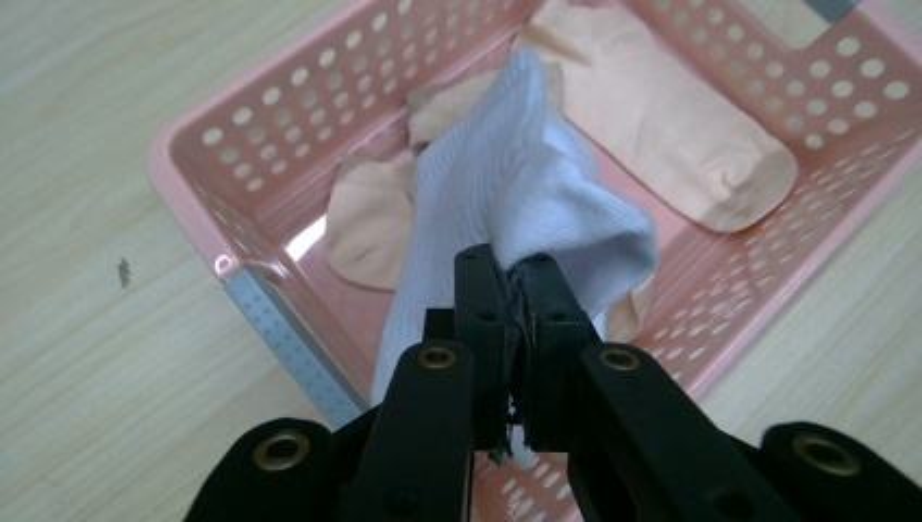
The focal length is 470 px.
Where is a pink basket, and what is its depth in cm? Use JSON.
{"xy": [244, 157], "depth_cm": 22.1}
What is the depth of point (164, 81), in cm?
27.9
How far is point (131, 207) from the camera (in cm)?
26.0
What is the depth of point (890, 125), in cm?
23.2
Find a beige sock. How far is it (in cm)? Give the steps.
Pixel: (370, 212)
Opposite edges: (362, 284), (376, 163)
Apparent span = sqrt((376 - 362)^2 + (284 - 163)^2) = 122 px
True span: about 6.8 cm
Distance from the camera = focal length * true span / apparent span = 470 * 6.8 / 122 = 26.2 cm
